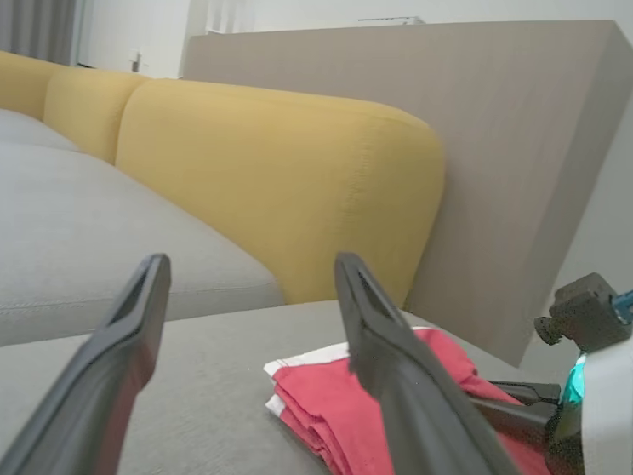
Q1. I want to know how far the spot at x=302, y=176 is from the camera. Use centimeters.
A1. 79.8

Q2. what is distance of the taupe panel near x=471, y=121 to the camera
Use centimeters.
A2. 92.1

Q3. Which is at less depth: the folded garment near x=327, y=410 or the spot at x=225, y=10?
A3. folded garment near x=327, y=410

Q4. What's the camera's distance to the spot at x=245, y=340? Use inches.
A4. 16.8

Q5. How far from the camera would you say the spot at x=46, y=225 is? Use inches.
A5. 23.5

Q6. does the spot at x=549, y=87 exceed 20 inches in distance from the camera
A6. Yes.

